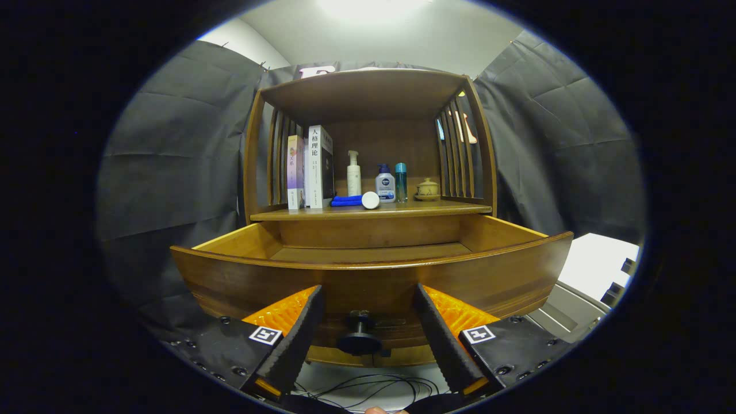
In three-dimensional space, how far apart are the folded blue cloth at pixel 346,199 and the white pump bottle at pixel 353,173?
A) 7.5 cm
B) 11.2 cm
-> B
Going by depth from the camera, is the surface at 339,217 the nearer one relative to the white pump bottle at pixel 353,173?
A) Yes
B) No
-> A
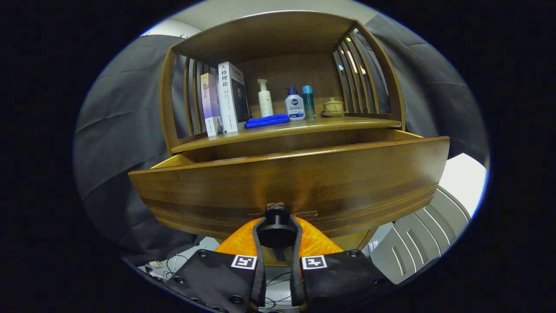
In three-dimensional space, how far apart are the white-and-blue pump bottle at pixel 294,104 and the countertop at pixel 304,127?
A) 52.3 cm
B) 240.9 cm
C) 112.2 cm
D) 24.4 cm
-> D
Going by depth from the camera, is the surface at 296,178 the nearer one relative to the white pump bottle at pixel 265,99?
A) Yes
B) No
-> A
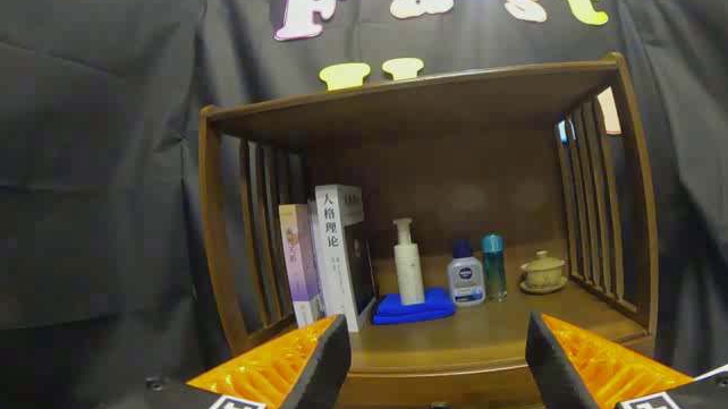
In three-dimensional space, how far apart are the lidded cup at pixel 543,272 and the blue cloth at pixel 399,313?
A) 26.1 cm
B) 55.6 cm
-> A
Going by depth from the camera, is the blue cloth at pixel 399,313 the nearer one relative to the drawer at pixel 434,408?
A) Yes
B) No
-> B
